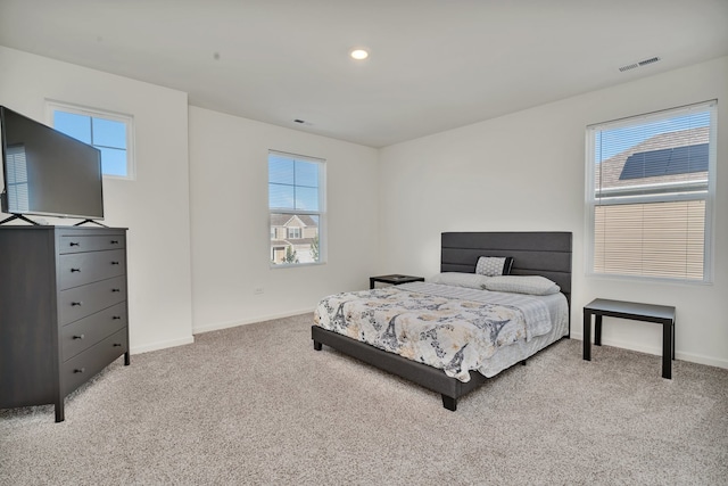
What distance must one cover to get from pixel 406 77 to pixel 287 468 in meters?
3.28

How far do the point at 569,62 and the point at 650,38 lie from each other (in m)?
0.54

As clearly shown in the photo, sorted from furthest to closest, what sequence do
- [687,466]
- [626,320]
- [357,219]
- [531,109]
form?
[357,219], [531,109], [626,320], [687,466]

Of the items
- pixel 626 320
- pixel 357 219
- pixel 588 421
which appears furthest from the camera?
pixel 357 219

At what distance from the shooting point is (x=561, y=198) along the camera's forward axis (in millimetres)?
3977

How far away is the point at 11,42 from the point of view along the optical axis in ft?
8.98

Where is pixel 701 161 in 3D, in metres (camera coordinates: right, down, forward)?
(3.08, -0.75, 3.15)

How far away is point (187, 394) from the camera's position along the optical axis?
8.48 ft

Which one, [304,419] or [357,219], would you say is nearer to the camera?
[304,419]

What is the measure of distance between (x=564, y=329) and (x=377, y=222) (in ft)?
11.1

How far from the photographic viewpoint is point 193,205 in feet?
13.5

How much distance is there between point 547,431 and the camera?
2070 mm

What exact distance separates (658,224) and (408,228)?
10.5ft

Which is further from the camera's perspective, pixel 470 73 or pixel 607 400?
pixel 470 73

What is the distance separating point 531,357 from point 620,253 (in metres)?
1.50

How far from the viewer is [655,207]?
3.41 metres

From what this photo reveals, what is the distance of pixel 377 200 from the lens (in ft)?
20.4

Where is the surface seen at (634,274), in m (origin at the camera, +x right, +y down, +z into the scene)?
(2.75, 0.32, 3.52)

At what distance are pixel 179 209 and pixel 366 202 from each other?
3.11 m

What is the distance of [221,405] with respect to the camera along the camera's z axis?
7.93ft

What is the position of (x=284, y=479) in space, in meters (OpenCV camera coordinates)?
(-0.39, 1.16, 1.69)

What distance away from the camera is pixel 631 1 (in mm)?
2236

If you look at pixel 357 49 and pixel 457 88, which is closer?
pixel 357 49
